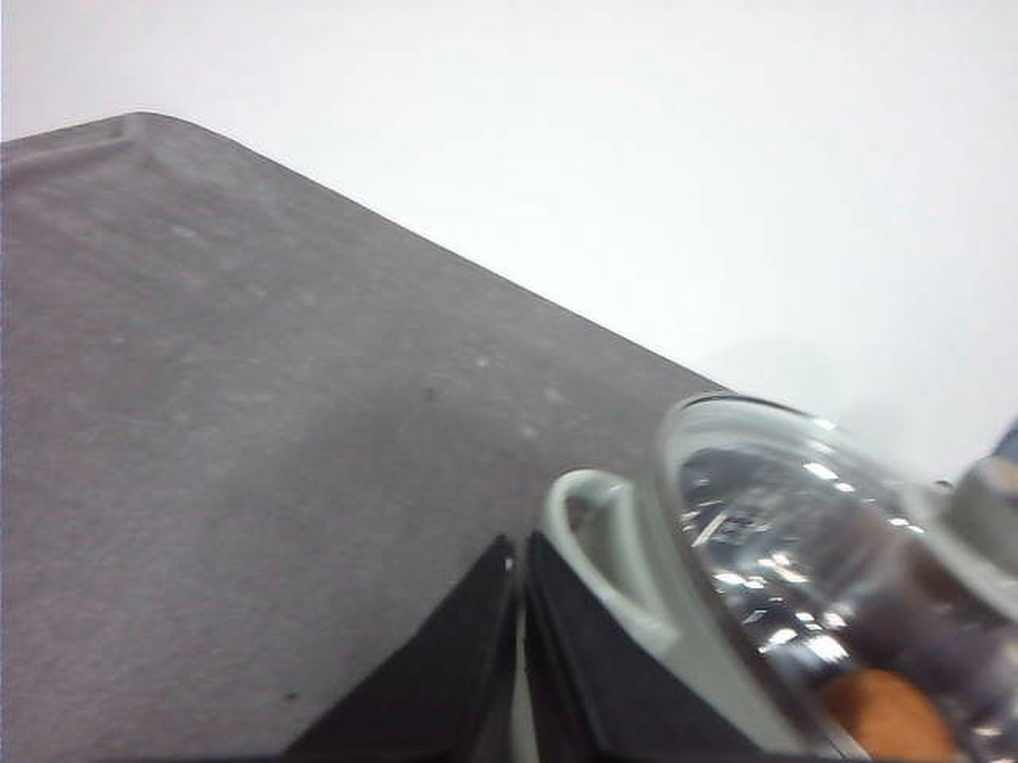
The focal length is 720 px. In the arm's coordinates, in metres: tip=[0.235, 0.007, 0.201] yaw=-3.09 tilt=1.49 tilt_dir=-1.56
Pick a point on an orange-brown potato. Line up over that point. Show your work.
Orange-brown potato: pixel (891, 716)
Where the gripper would land: below the image
Gap right in the image ≈ 0.189 m
Gap up in the image ≈ 0.092 m
Image right, in the arm's axes = (cos(yaw), sin(yaw)) = (cos(-3.09), sin(-3.09)) = (-0.999, -0.052)
Image up, in the arm's axes = (-sin(yaw), cos(yaw)) = (0.052, -0.999)
Move = gap right · image right + gap up · image up = 0.189 · (-0.999, -0.052) + 0.092 · (0.052, -0.999) = (-0.184, -0.102) m
Goal = tip + move = (0.235, 0.007) + (-0.184, -0.102) = (0.051, -0.095) m
Distance to move = √((-0.184)² + (-0.102)²) = 0.210 m
Lined up already (within 0.02 m)? 0.210 ≥ 0.02, so no
